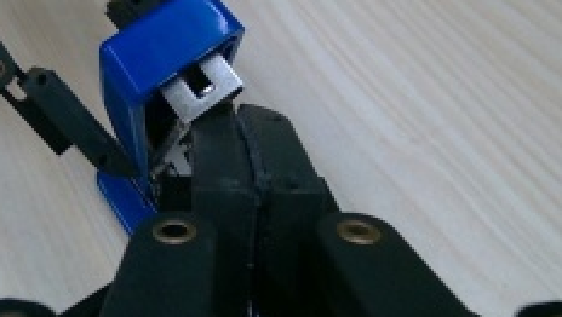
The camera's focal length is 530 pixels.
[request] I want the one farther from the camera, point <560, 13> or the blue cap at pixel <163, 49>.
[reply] point <560, 13>
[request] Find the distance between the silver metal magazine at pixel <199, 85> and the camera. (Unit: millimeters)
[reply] 123 millimeters
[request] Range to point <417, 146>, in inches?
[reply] 9.2 inches
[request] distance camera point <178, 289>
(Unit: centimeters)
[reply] 6.0 centimeters
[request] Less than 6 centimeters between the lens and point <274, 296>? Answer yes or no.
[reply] no
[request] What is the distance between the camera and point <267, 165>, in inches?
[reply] 3.3 inches
